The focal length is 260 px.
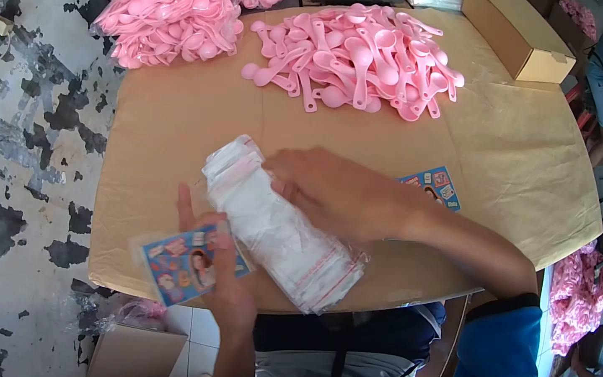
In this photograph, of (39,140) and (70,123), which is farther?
(70,123)

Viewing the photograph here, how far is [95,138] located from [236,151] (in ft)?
2.782

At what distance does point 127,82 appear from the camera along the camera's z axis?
1.512 feet

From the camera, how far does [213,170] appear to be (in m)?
0.361

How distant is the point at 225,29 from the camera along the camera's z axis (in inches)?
16.32

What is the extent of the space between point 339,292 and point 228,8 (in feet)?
1.707

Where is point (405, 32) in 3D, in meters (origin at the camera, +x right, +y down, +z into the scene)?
(0.207, -0.282, 0.389)

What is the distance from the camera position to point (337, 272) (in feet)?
0.933

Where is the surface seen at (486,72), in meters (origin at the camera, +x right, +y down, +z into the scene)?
(0.390, -0.216, 0.384)

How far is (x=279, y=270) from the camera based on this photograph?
29.3 centimetres

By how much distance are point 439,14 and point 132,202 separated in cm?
77.2

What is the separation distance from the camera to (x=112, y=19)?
0.331m

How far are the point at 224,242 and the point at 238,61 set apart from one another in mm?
381

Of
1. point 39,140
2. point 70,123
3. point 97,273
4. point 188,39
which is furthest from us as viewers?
point 70,123

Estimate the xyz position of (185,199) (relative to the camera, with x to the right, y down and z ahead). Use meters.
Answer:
(-0.123, 0.013, 0.254)

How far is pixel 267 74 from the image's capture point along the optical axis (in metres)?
0.403

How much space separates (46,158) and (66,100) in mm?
241

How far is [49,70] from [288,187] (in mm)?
966

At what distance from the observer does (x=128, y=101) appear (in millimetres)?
439

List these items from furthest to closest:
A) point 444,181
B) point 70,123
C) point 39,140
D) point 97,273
1. point 70,123
2. point 39,140
3. point 97,273
4. point 444,181

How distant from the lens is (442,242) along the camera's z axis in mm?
202

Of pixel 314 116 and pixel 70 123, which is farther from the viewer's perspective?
pixel 70 123

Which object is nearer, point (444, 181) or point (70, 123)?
point (444, 181)
